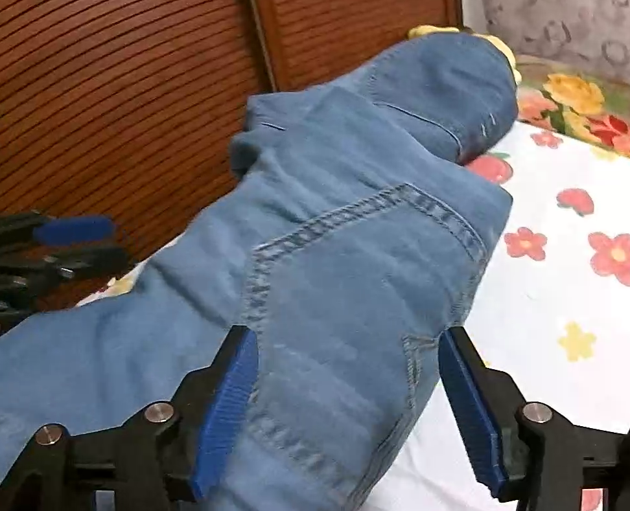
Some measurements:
Input: Estimate how far from the lens the point at (x=339, y=22) is.
(A) 2.620 metres
(B) 0.842 metres
(C) 0.477 metres
(D) 1.485 metres
Output: B
Input: how far past the point at (x=489, y=390) is the point at (x=527, y=40), depth-wise
(A) 1.027 metres
(B) 1.615 metres
(C) 2.540 metres
Output: B
Input: The point at (x=57, y=177) and the point at (x=563, y=203): which is further from the camera?
(A) the point at (x=563, y=203)
(B) the point at (x=57, y=177)
Output: B
Input: depth from camera for the point at (x=70, y=137)
(A) 0.593 metres
(B) 0.890 metres
(C) 1.336 metres
Output: A
Input: I'm checking: the point at (x=489, y=65) further than 0.97 metres from the camera?
(A) No
(B) Yes
Output: A
Input: What distance separates the point at (x=339, y=22) from the point at (x=489, y=390)?
(A) 0.433 metres
(B) 0.951 metres
(C) 2.088 metres
(D) 4.585 metres
Output: B
